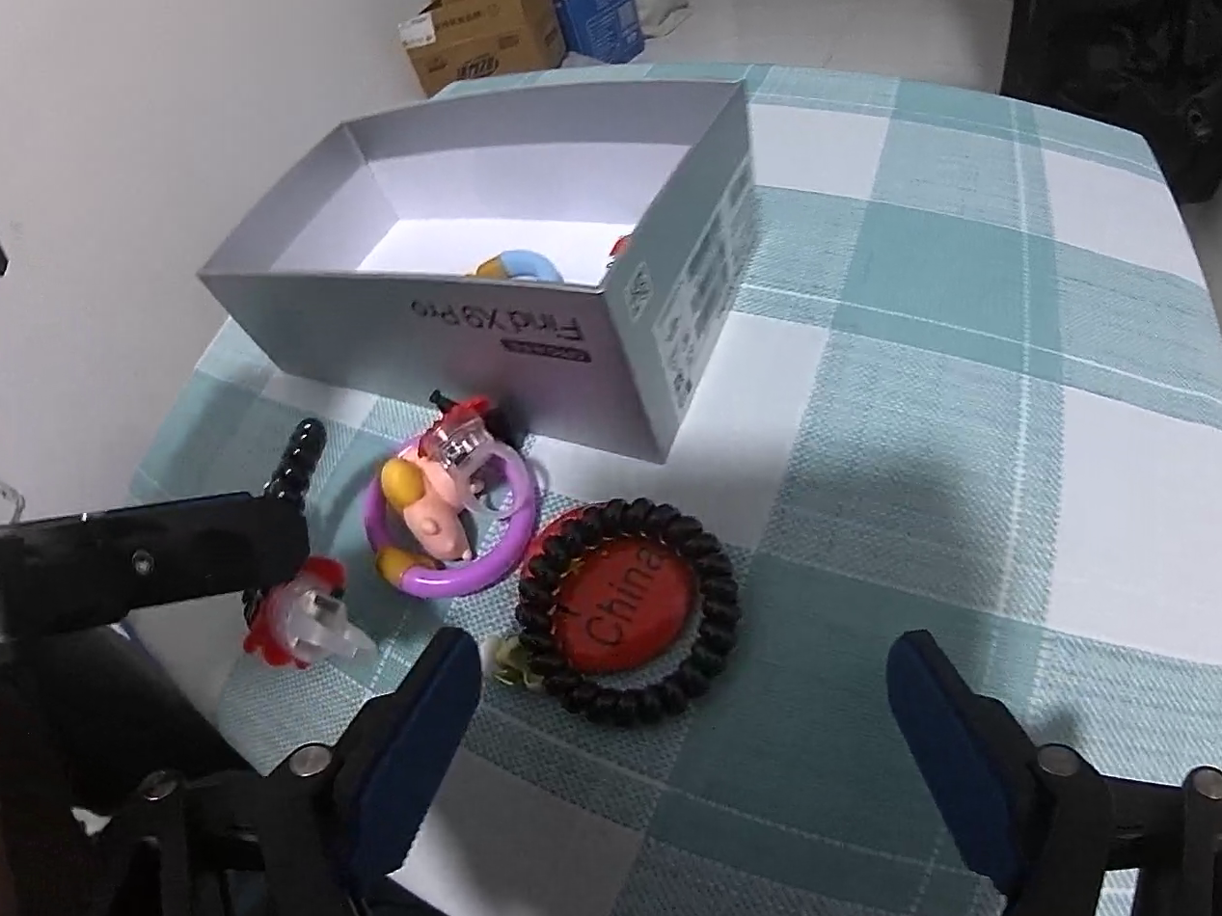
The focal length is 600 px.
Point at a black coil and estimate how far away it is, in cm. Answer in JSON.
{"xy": [611, 706], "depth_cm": 12.1}
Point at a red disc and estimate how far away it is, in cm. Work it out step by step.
Position in the image: (626, 601)
Edge pixels: (567, 659), (672, 554)
Span in the image = √((672 − 567)² + (659 − 554)²) = 148 px
Actual span ≈ 3.5 cm
Distance = focal length × actual span / span in the image = 600 × 3.5 / 148 = 14.2 cm
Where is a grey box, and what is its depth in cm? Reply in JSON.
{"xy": [326, 275], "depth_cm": 12.9}
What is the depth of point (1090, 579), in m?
0.122
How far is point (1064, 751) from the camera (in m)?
0.067
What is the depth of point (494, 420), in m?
0.153
